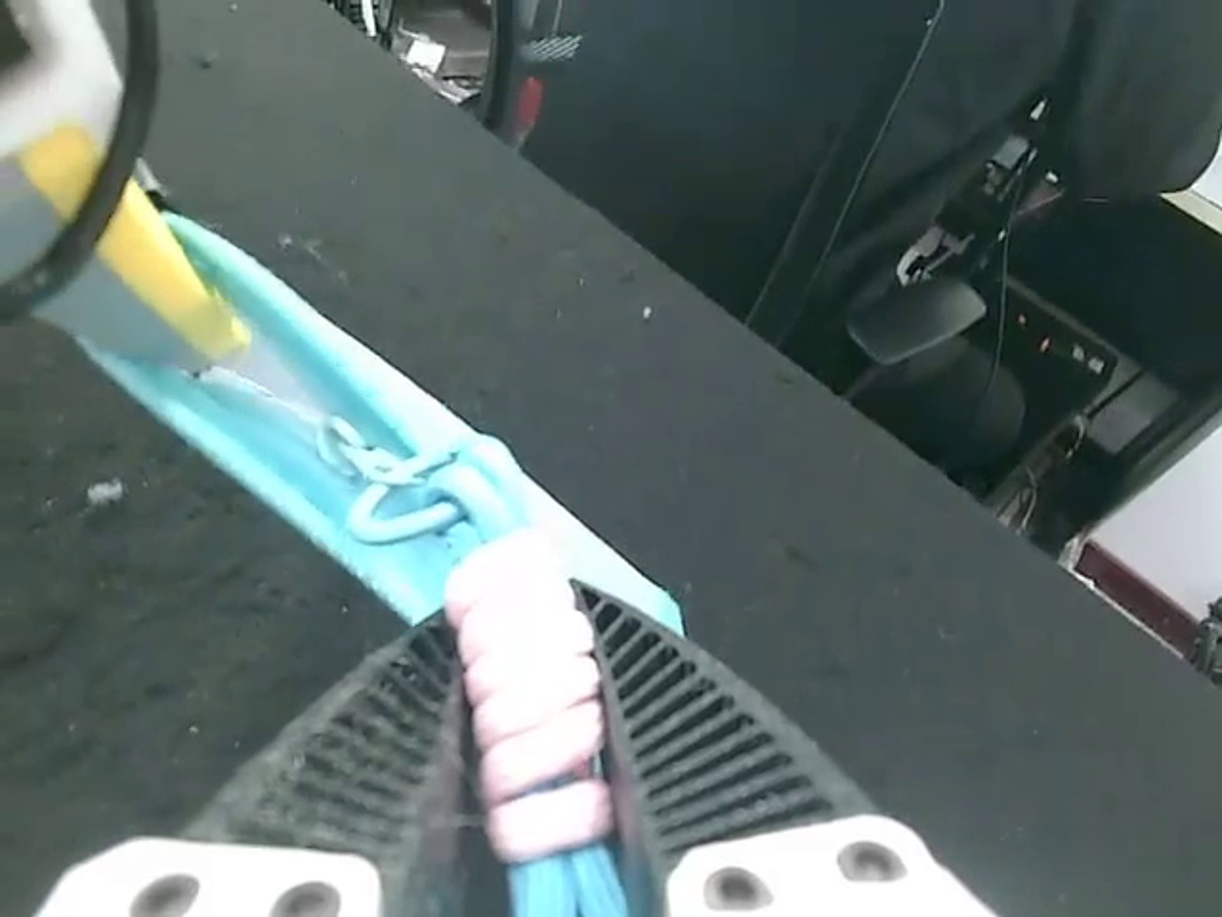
Side to side, the width of the ridged pink grip located at column 520, row 717 is about 1.7 centimetres.
Measured along its longest side, the ridged pink grip located at column 520, row 717 is about 4.0 centimetres.
Seen from the camera, the ridged pink grip located at column 520, row 717 lies at a depth of 10.9 centimetres.
